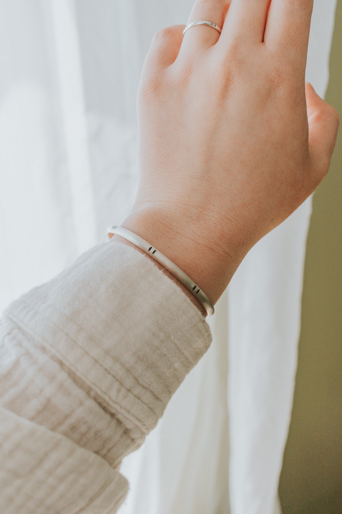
> What distance is the textured fabric cuff from the camera at?
0.214 meters
> i need the depth for the silver ring
0.290 meters
> How far away does the surface at (37, 266) sit from the point where this was shot?
0.390 meters
> Work out which of the surface at (148, 97) and the surface at (94, 208) is closer to the camera.
the surface at (148, 97)
> Please report the distance between the lens and the surface at (152, 338).
0.219 meters
> What is the Euclidean distance between the textured fabric cuff at pixel (118, 331) and the silver ring at pixel (202, 23)?
0.188 meters
